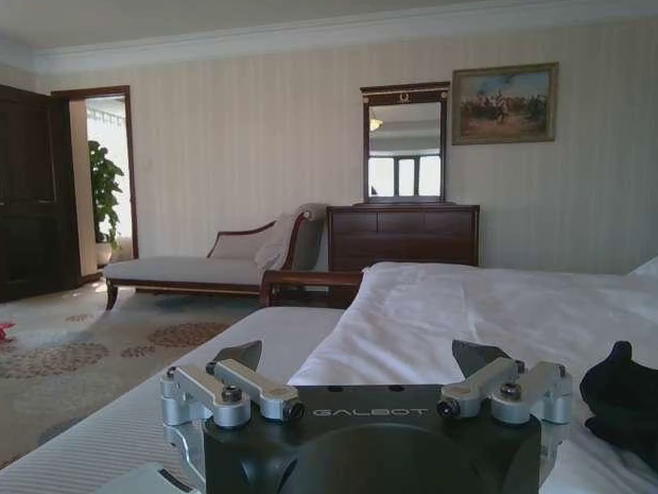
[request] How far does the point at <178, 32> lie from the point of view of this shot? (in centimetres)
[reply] Roughly 382.3 cm
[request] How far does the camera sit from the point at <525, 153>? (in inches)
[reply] Roughly 132.6 in
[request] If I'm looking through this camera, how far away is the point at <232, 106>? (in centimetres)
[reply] Roughly 389.7 cm
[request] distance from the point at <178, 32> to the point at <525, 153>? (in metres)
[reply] Roughly 3.228 m
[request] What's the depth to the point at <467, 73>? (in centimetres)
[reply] Roughly 339.9 cm
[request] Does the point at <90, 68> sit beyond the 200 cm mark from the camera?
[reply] Yes
